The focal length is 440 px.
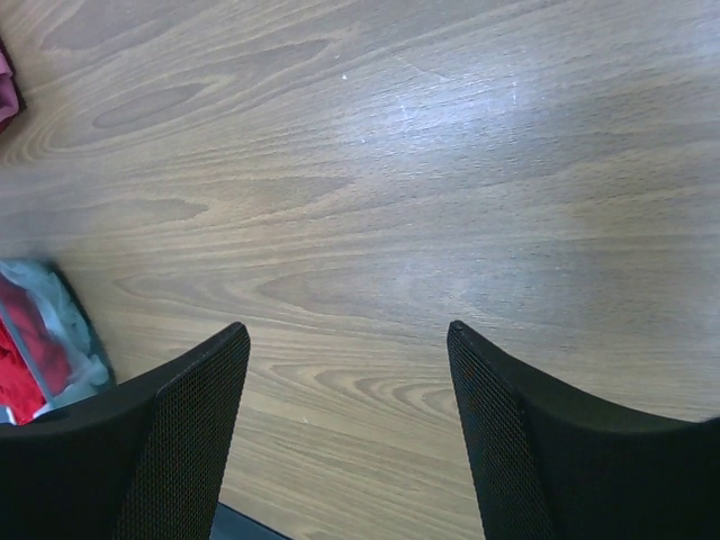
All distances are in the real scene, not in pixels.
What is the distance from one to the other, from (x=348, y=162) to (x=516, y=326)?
12.6 cm

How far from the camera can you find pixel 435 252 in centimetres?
23.3

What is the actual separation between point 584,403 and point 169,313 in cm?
39.3

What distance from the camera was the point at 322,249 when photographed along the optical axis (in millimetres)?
277

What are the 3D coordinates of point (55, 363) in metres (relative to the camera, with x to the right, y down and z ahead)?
(-0.330, 0.098, 0.469)

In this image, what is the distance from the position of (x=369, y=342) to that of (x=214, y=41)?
0.212 metres

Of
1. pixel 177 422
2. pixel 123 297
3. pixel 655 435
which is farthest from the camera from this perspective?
pixel 123 297

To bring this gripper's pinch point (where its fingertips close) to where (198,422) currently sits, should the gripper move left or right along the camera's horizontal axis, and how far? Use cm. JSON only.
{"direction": "left", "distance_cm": 3.4}

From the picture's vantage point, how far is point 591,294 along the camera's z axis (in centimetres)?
19.7

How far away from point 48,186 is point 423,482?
47.2cm

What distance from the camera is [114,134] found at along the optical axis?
365mm

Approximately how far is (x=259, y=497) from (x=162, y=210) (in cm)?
28.1

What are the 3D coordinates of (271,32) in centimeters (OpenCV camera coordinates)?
(-5.2, -13.6, 24.8)

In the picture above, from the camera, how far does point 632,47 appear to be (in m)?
0.162

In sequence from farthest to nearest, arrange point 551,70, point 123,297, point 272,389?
point 123,297 > point 272,389 > point 551,70

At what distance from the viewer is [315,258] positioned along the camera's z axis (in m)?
0.283

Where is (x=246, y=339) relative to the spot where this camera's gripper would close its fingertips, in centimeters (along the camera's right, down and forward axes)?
(-3.4, 0.3, 0.3)

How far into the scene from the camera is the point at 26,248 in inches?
21.66

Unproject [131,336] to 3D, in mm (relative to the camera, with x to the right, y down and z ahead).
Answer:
(-246, 69, 465)

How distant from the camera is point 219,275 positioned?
34.5cm

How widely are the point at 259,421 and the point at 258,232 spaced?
17.3 centimetres

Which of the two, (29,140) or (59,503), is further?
(29,140)

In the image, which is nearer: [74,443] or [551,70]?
[74,443]

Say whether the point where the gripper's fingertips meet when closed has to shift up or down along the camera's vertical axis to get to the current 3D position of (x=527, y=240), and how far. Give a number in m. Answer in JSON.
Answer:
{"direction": "up", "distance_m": 0.035}

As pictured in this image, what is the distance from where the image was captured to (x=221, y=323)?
1.193 ft

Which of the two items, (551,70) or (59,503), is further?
(551,70)

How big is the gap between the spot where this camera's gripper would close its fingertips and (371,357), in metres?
0.138
